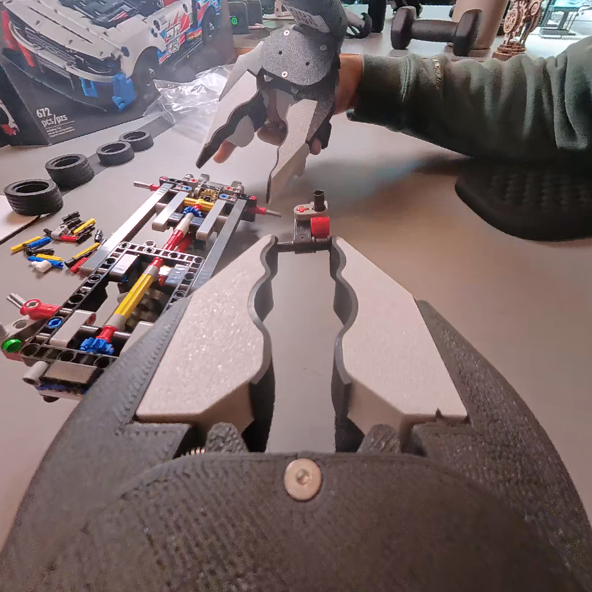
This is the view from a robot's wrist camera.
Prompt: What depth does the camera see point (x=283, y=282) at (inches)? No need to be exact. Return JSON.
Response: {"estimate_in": 10}

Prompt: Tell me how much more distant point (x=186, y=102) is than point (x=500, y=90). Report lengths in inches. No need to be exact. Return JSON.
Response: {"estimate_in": 7}

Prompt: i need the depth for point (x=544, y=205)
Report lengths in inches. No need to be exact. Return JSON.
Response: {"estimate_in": 11}

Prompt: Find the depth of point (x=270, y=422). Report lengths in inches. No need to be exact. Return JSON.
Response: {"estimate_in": 7}

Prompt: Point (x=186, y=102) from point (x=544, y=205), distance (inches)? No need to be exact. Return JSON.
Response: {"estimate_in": 20}

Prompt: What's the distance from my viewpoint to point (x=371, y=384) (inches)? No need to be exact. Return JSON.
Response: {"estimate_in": 3}

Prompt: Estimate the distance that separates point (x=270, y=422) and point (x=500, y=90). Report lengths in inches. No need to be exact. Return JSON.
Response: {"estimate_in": 15}

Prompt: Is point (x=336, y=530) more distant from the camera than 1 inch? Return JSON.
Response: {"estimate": true}

